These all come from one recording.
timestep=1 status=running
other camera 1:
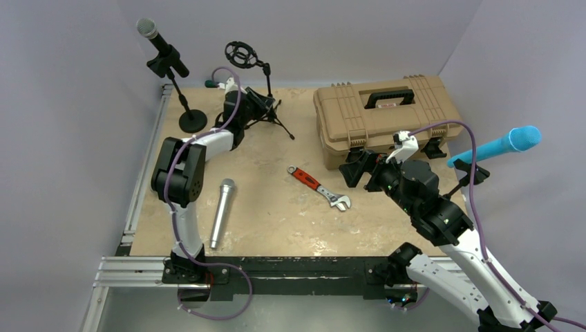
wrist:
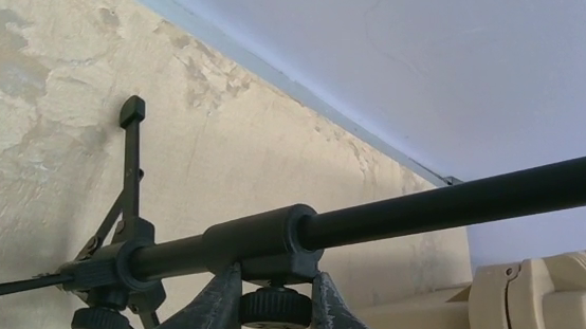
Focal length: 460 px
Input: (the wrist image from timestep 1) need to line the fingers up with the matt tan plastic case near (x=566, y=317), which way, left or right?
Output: right
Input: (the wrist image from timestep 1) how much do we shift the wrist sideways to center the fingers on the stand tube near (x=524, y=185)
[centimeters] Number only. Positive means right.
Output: +5.9
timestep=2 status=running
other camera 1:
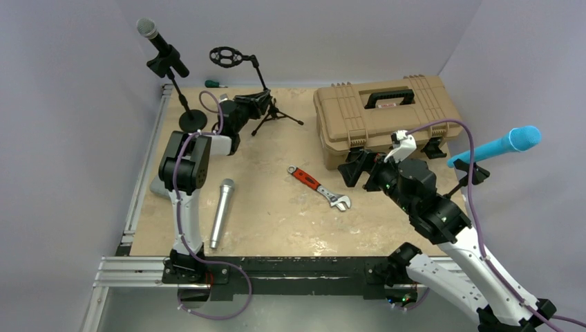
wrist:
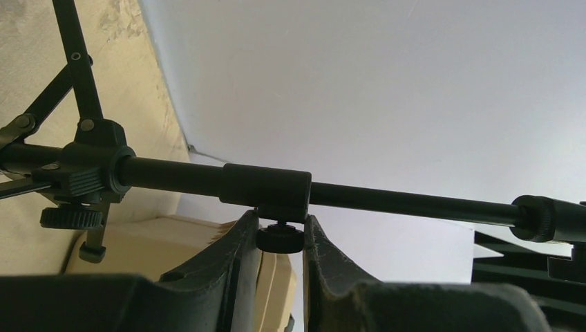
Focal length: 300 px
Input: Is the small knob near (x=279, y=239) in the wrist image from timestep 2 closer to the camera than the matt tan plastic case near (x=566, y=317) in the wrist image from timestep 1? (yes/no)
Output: yes
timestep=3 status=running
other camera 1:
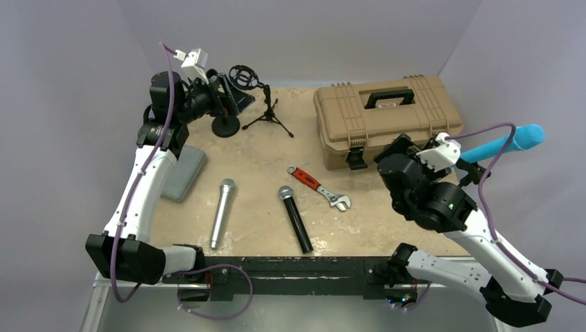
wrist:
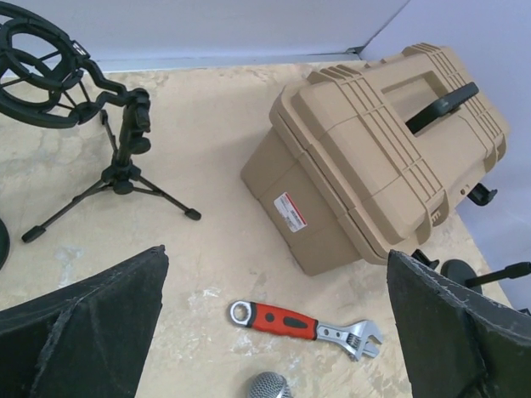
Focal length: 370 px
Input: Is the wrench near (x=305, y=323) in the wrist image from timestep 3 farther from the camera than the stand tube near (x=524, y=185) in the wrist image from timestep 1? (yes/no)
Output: yes
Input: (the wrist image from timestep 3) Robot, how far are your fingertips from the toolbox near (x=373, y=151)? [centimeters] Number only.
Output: 30.5
